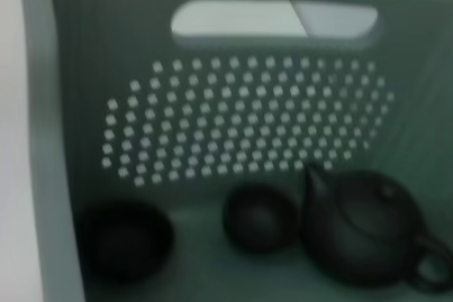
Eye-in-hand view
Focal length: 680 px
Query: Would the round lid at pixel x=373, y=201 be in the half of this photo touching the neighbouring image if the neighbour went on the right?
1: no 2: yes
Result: 2
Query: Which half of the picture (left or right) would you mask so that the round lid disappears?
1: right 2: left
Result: 1
